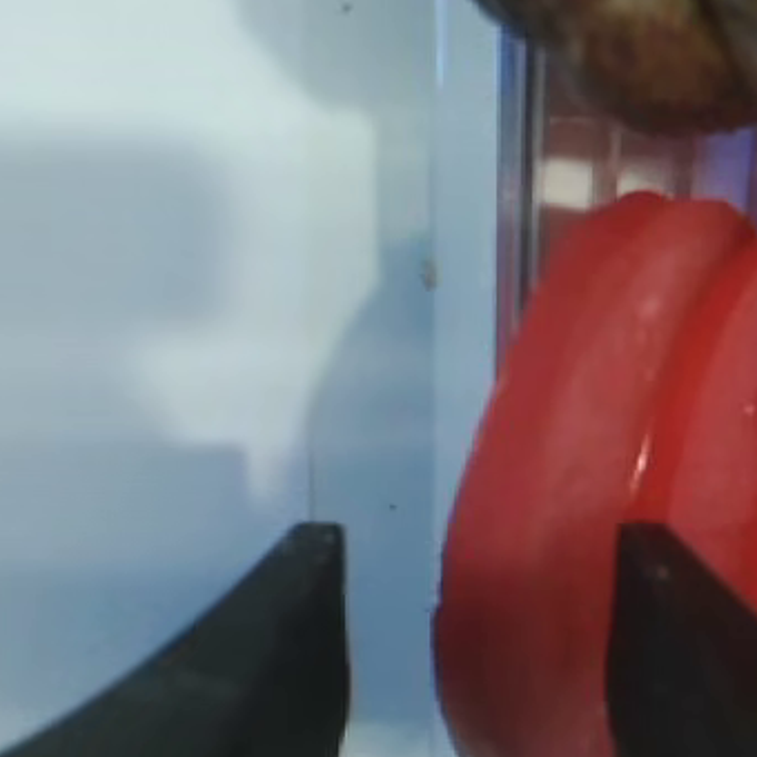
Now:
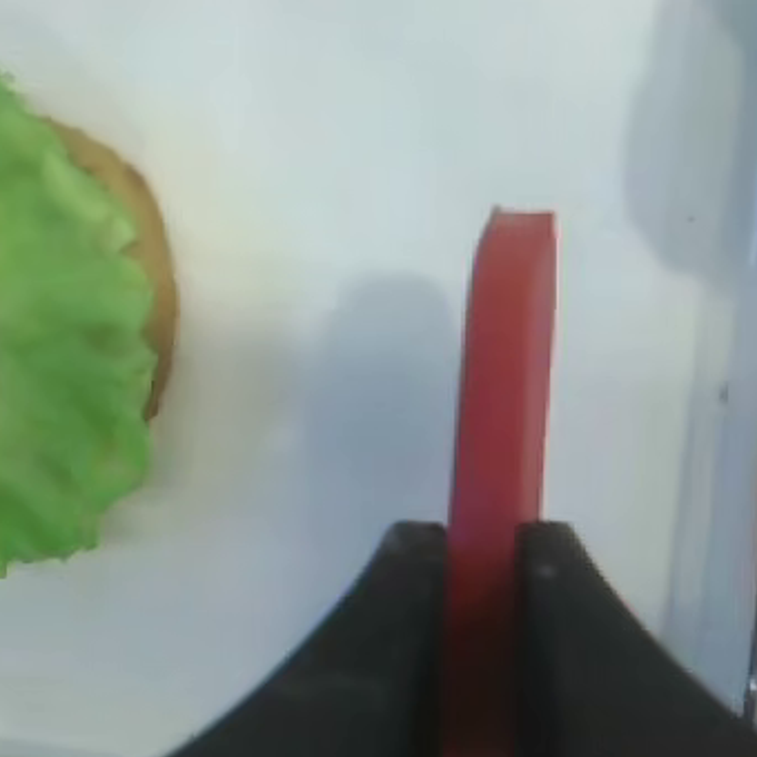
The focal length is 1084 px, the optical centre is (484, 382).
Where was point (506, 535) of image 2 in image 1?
moved
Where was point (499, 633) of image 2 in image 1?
moved
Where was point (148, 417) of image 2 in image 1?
out of view
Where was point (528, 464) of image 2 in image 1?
moved
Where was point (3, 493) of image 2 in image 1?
out of view
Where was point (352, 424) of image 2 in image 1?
out of view
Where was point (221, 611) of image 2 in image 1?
out of view
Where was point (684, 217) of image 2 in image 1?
[329, 13]
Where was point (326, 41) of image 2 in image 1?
out of view
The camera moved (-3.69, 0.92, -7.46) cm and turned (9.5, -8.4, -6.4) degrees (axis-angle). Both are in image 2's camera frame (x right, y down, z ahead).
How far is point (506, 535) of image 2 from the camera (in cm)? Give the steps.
In image 1: it moved, so can't triangulate
Estimated depth ≈ 11.1 cm
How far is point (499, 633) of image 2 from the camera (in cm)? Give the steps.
In image 1: it moved, so can't triangulate
Estimated depth ≈ 11.1 cm
